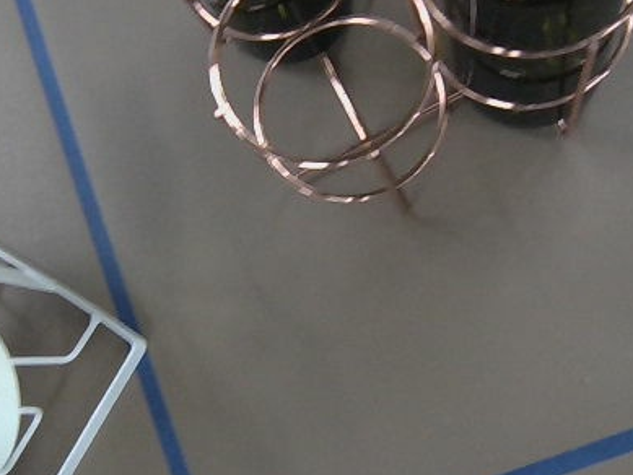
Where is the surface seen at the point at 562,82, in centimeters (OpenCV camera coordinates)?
(10.4, -6.6, 32.3)

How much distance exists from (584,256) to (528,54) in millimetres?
118

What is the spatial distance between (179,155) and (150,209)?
0.033m

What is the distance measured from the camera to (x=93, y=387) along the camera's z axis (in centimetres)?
40.3

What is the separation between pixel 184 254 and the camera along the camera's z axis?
0.406 metres

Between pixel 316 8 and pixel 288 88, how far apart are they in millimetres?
54

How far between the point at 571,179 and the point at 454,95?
2.79 inches

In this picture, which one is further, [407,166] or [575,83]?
[407,166]

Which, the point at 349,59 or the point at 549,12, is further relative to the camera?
the point at 349,59

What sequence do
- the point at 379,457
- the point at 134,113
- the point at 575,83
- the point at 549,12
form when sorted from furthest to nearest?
1. the point at 134,113
2. the point at 379,457
3. the point at 575,83
4. the point at 549,12

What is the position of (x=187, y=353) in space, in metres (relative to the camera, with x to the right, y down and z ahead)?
(-0.068, 0.061, 0.396)

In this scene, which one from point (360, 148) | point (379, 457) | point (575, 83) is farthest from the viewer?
point (360, 148)

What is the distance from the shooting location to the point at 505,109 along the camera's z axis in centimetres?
36.0

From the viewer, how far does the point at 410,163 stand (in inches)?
15.29

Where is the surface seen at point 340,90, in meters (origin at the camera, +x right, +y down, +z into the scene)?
(0.013, -0.077, 0.401)

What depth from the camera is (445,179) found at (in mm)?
383

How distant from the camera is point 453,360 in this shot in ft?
1.206

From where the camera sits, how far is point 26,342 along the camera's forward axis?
41.6 cm

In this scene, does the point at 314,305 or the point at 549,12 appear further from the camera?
the point at 314,305

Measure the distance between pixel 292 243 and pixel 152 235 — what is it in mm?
79

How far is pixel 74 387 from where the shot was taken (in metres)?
0.406

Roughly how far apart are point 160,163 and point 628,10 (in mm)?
245

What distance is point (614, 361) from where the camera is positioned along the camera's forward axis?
0.352 metres
